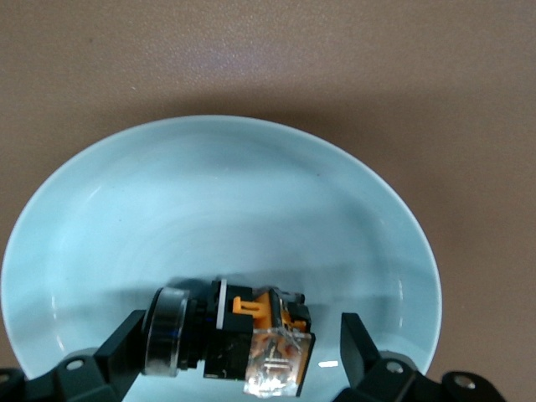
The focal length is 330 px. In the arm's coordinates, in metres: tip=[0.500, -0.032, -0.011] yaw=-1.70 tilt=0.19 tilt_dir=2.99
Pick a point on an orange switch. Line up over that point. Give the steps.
Orange switch: pixel (250, 326)
Where the gripper would land: (248, 320)
Gap right in the image ≈ 0.003 m
Gap up in the image ≈ 0.022 m
Image right, in the arm's axes = (cos(yaw), sin(yaw)) = (cos(-1.70), sin(-1.70)) = (-0.129, -0.992)
Image up, in the arm's axes = (-sin(yaw), cos(yaw)) = (0.992, -0.129)
Move = gap right × image right + gap up × image up = 0.003 × (-0.129, -0.992) + 0.022 × (0.992, -0.129) = (0.021, -0.006) m
New position = tip + move = (0.500, -0.032) + (0.021, -0.006) = (0.521, -0.038) m
Length of the move = √(0.021² + (-0.006)²) = 0.022 m
Lined up to begin with (within 0.02 m)? 0.022 ≥ 0.02, so no
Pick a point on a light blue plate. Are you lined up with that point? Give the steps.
Light blue plate: pixel (227, 210)
Where the gripper would land: (248, 320)
Gap right in the image ≈ -0.007 m
Gap up in the image ≈ 0.062 m
Image right, in the arm's axes = (cos(yaw), sin(yaw)) = (cos(-1.70), sin(-1.70)) = (-0.129, -0.992)
Image up, in the arm's axes = (-sin(yaw), cos(yaw)) = (0.992, -0.129)
Move = gap right × image right + gap up × image up = -0.007 × (-0.129, -0.992) + 0.062 × (0.992, -0.129) = (0.062, -0.001) m
New position = tip + move = (0.500, -0.032) + (0.062, -0.001) = (0.562, -0.033) m
Length of the move = √(0.062² + (-0.001)²) = 0.062 m
Lined up (within 0.02 m)? 0.062 ≥ 0.02, so no
